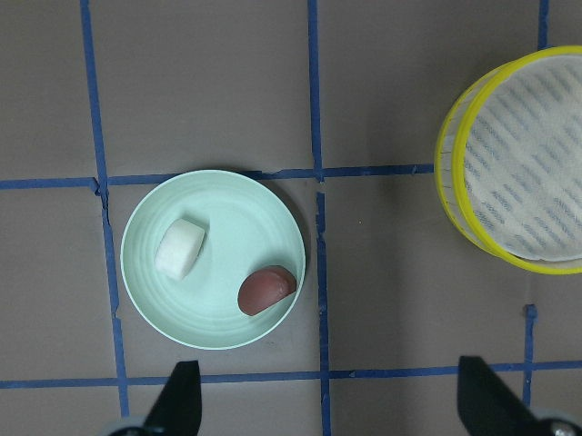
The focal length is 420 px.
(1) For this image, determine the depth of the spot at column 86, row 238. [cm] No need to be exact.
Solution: 48 cm
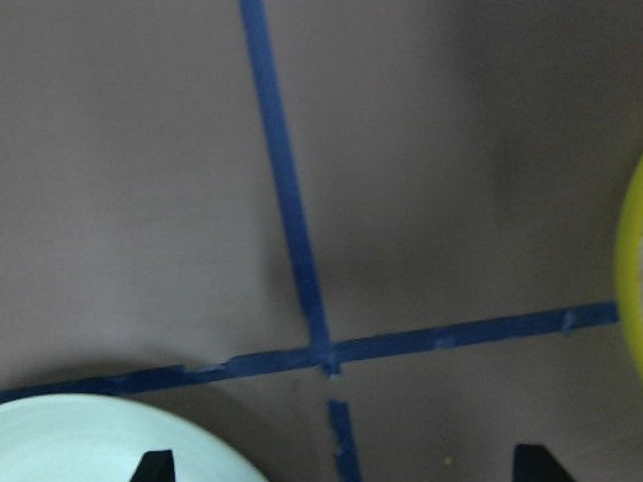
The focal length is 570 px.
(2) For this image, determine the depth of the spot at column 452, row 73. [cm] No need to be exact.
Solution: 24 cm
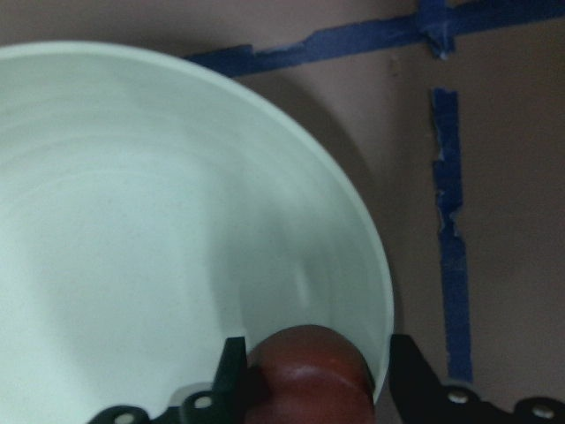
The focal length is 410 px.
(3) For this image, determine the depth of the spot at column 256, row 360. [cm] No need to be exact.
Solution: 14 cm
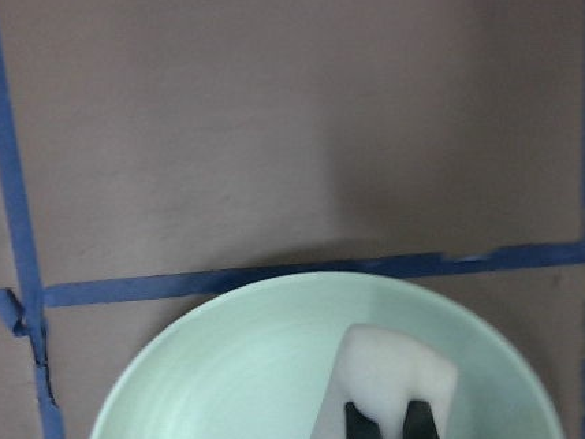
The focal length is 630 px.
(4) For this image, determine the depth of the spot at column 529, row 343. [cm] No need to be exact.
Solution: 27 cm
